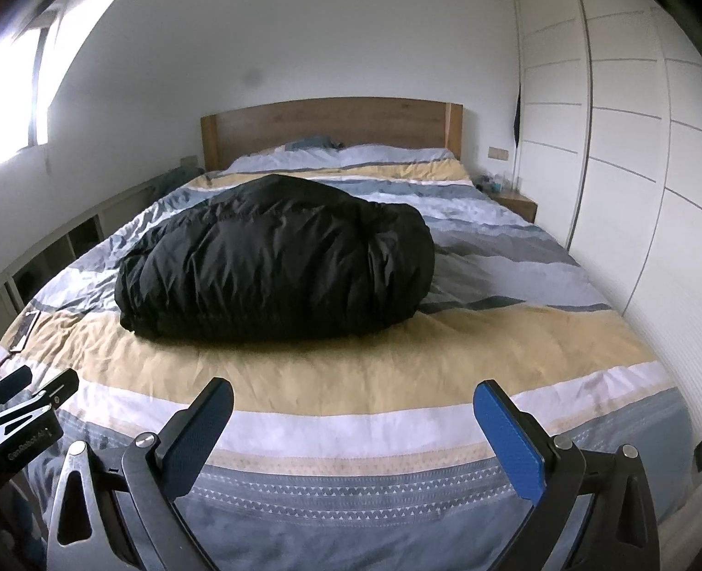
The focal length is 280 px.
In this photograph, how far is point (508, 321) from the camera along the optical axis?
41.4 cm

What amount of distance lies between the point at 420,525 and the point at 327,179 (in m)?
1.415

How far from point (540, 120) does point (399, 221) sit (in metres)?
1.798

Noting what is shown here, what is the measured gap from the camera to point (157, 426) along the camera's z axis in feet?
0.851

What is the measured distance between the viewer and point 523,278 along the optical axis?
0.540m

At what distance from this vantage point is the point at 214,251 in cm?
36.3

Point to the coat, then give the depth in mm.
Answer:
(279, 260), 350 mm

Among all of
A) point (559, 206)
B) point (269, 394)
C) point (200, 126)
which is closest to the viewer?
point (269, 394)

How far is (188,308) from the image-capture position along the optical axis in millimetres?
346

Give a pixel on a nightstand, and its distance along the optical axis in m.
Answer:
(515,200), 1.589 m

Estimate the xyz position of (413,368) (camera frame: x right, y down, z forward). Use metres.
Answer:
(0.078, 0.103, 0.338)

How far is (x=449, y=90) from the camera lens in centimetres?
155.5

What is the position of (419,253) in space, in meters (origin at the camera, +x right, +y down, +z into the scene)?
(0.099, -0.047, 0.400)

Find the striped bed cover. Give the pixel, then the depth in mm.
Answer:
(508,334), 390 mm

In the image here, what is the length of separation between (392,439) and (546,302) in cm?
41.9

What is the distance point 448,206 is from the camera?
98.2cm

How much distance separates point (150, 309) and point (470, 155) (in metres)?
2.122

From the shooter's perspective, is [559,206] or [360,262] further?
[559,206]

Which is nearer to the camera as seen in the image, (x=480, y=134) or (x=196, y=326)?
(x=196, y=326)

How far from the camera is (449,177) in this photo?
143.1cm
